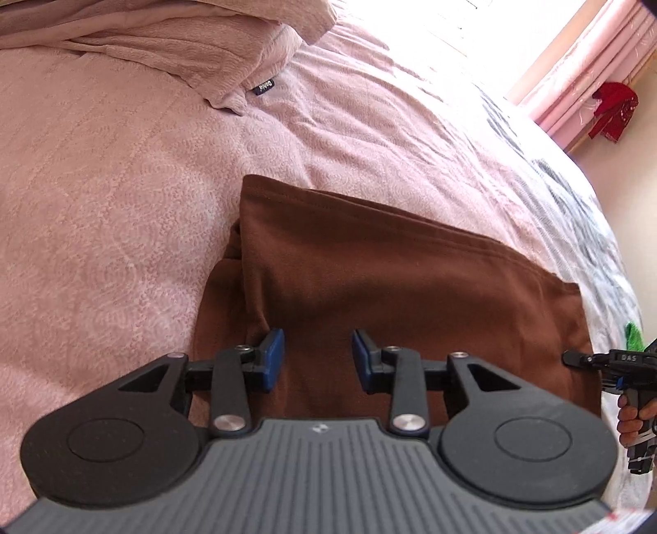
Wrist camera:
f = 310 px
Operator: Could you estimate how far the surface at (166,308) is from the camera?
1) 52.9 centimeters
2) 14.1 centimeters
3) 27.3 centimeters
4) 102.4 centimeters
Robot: 2
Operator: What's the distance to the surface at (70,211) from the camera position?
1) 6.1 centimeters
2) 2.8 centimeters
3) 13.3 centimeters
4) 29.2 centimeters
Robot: 3
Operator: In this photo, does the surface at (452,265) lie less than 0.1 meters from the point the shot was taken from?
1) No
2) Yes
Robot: 1
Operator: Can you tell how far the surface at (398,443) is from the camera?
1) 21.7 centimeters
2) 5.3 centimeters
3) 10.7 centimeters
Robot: 2
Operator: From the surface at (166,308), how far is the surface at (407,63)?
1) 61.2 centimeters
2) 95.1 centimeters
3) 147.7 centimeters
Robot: 1
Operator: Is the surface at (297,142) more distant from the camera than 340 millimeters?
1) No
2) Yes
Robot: 1
